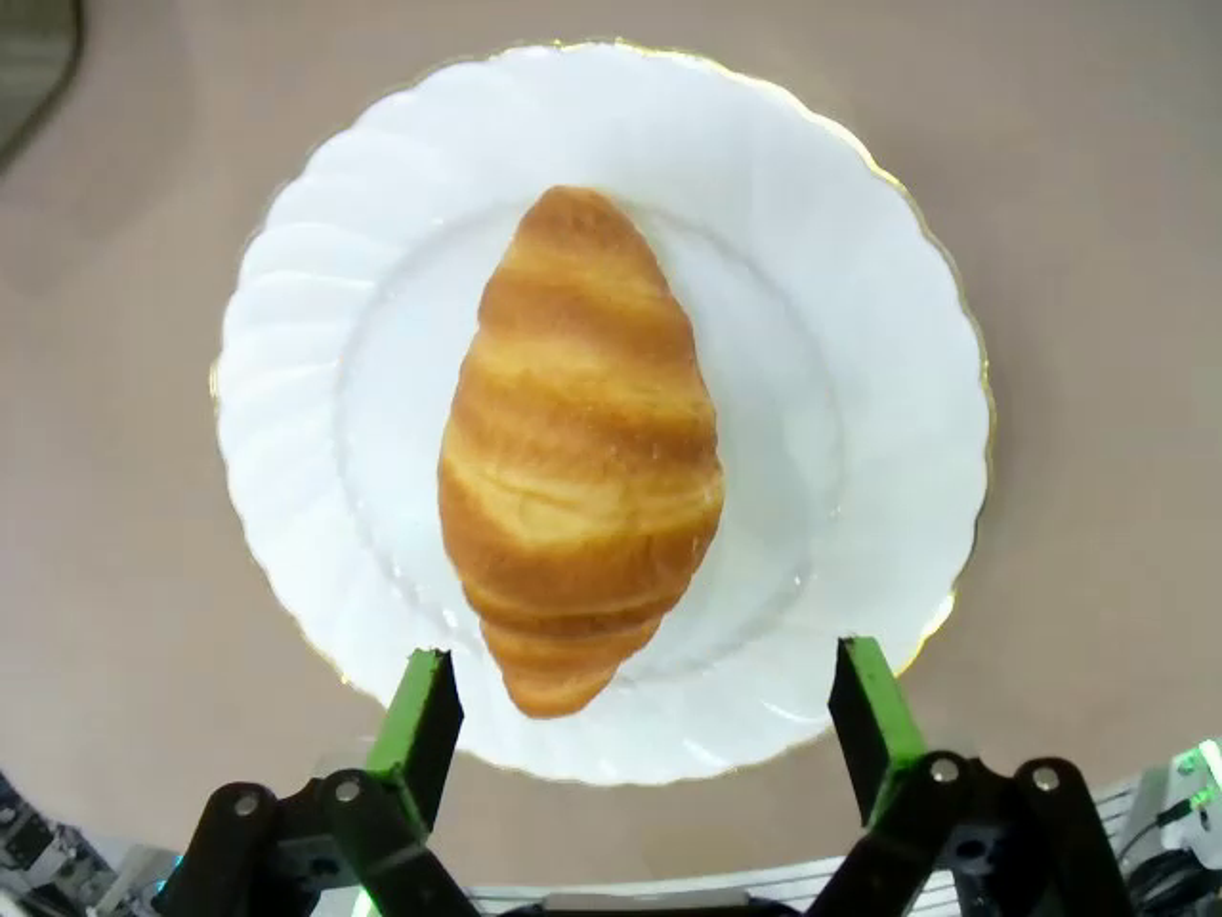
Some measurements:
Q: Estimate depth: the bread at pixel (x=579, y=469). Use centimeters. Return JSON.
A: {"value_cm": 14.4}
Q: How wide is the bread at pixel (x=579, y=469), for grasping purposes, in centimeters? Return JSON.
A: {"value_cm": 6.2}
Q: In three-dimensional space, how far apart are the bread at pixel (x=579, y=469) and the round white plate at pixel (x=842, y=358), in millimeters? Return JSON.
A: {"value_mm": 70}
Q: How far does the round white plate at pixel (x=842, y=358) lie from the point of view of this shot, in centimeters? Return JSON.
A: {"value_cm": 16.0}
